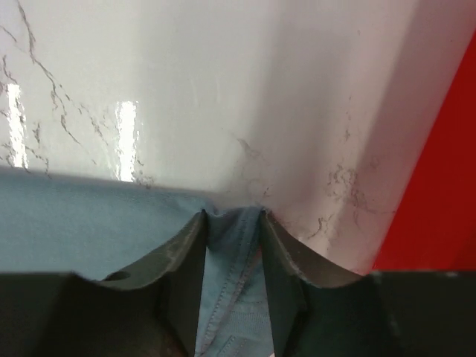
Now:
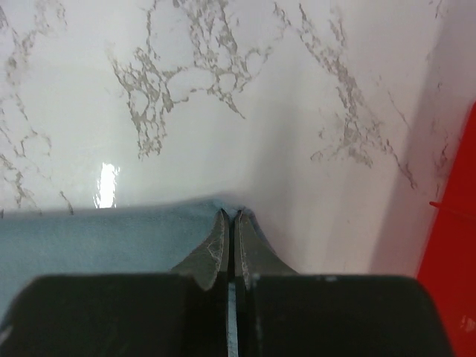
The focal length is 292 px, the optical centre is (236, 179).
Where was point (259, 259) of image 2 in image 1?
on the gripper
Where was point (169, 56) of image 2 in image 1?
out of view
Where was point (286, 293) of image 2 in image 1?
on the gripper
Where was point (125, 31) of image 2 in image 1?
out of view
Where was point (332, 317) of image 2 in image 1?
on the gripper
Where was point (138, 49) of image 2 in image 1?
out of view
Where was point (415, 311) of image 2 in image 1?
on the gripper
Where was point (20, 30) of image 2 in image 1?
out of view
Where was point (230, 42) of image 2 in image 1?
out of view
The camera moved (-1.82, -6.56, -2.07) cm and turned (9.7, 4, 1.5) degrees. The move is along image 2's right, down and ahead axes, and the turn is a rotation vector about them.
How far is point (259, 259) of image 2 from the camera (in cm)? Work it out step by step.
In image 1: it moves with the camera, so can't triangulate
Estimated depth ≈ 8.6 cm
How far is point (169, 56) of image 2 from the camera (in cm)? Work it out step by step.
In image 1: out of view, so can't triangulate
Estimated depth ≈ 14.1 cm
